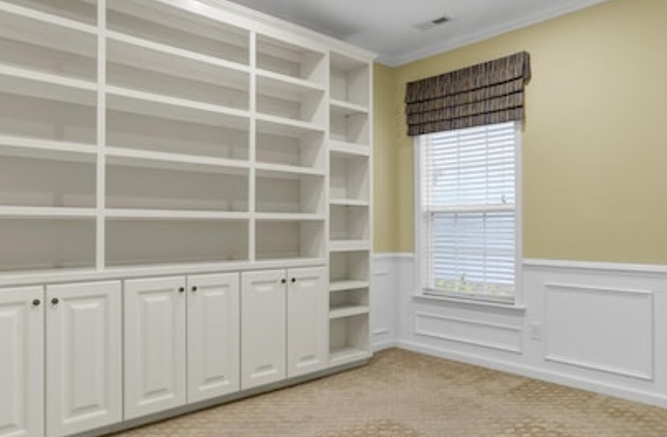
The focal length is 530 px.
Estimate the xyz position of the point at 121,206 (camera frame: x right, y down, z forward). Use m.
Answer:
(-1.28, -0.07, 3.14)

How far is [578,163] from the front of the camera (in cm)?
379

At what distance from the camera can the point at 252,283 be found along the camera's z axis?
3.42 metres

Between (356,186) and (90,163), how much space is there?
2131 mm

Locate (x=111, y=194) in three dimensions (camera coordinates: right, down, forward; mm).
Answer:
(-1335, -141, 3123)

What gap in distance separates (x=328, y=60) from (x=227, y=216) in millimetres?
1499

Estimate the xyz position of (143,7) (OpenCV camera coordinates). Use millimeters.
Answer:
(-1131, -1247, 3119)

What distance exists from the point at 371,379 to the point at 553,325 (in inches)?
54.8

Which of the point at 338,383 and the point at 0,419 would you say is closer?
the point at 0,419

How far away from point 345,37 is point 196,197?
1.94m

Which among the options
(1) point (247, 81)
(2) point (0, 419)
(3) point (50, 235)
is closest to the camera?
(2) point (0, 419)

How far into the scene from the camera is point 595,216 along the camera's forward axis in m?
3.70

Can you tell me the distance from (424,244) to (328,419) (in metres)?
2.09

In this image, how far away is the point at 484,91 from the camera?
13.9ft

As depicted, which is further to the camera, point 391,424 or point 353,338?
point 353,338

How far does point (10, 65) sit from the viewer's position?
274 cm

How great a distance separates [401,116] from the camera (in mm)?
4934

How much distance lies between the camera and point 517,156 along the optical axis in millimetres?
4102

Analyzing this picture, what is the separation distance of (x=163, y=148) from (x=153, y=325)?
115cm

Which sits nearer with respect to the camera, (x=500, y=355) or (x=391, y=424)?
(x=391, y=424)

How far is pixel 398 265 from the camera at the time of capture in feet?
16.2

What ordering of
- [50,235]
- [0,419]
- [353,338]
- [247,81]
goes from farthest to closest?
1. [353,338]
2. [247,81]
3. [50,235]
4. [0,419]

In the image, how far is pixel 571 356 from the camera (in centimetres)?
378
